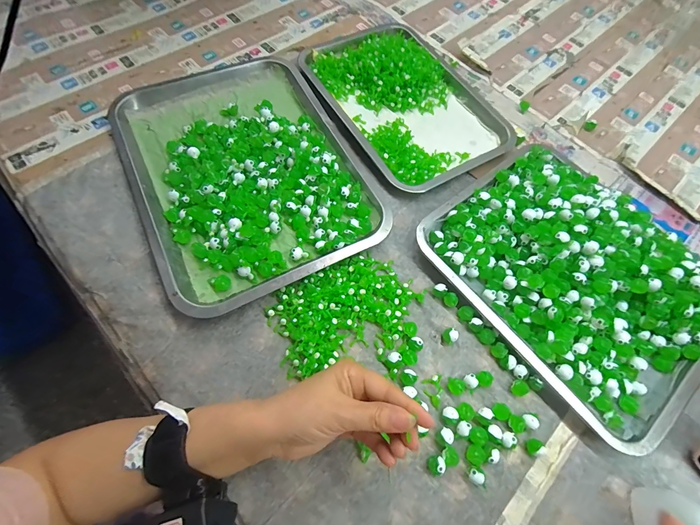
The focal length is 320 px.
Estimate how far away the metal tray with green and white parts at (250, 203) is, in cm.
42.1
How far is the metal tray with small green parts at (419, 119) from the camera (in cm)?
48.5
